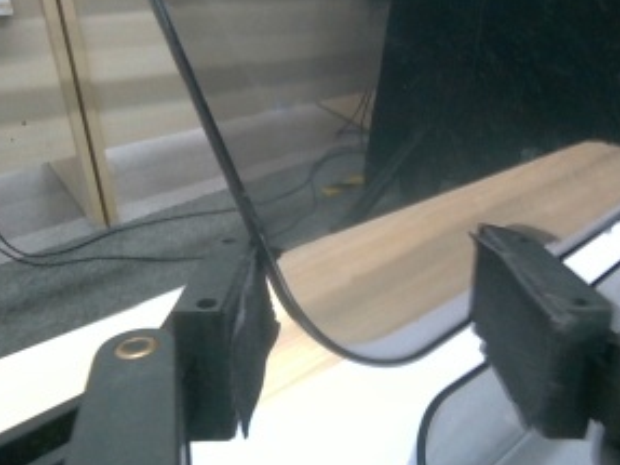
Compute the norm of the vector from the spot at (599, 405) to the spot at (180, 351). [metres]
about 0.063 metres
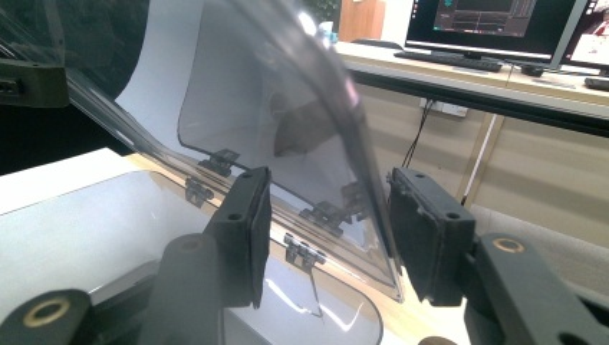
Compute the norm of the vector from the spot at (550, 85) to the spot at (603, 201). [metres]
about 0.424 metres
